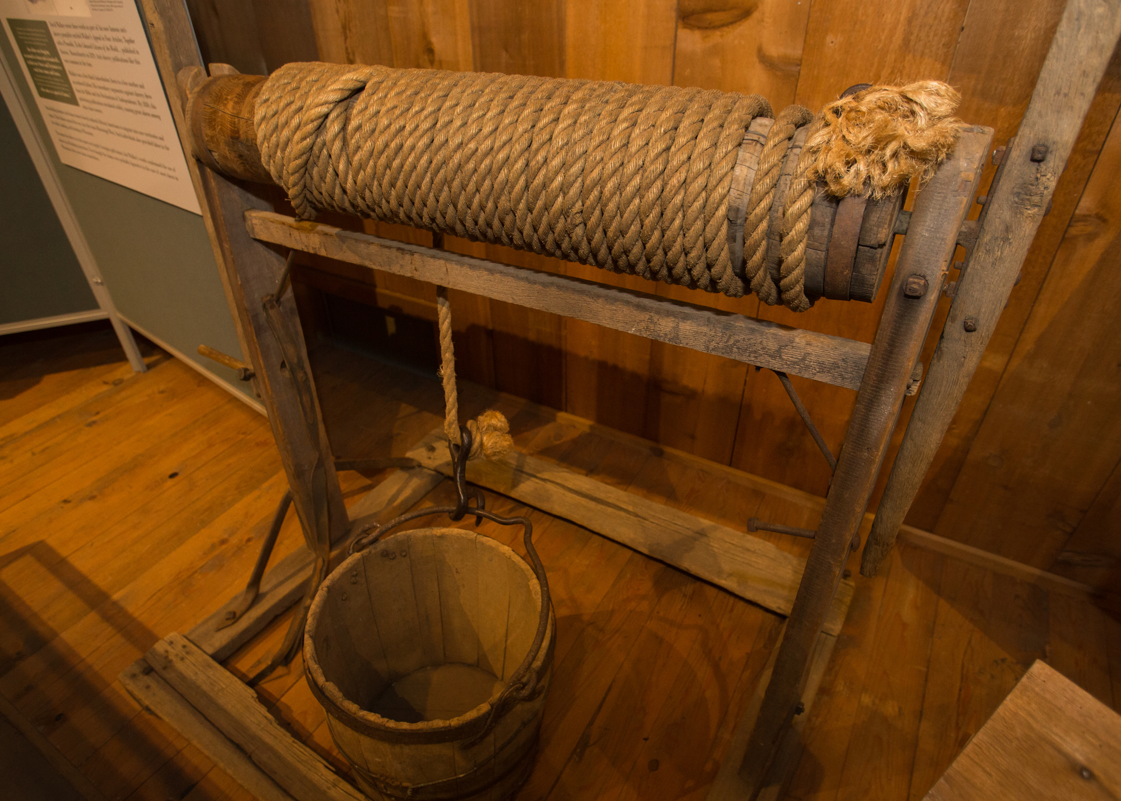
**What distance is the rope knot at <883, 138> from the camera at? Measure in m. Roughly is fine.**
Somewhere near 0.77 m.

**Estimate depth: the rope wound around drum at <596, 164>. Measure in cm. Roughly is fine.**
Looks like 92 cm.

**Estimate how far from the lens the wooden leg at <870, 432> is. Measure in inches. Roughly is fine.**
Roughly 36 in from the viewpoint.

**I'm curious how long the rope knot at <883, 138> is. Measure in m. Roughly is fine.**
My estimate is 0.17 m.

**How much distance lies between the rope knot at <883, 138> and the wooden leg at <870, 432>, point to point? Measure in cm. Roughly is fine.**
roughly 35 cm

